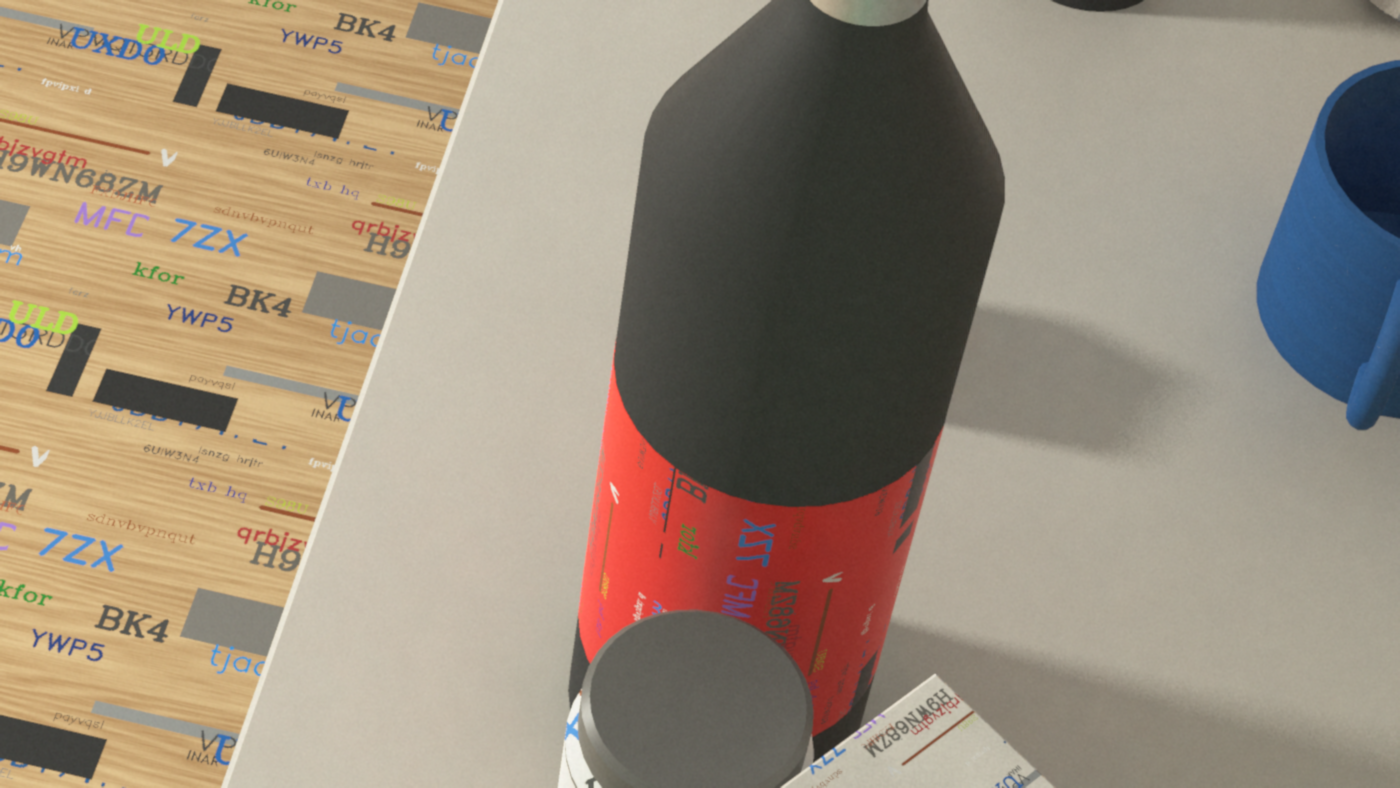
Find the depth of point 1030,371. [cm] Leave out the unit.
101.5

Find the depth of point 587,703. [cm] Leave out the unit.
75.6

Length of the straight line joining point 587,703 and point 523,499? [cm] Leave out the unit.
21.1

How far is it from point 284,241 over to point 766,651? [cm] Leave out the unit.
109.6

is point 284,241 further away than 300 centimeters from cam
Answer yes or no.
No.

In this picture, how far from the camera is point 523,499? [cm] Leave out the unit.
96.0

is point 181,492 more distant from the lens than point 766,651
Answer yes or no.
Yes.

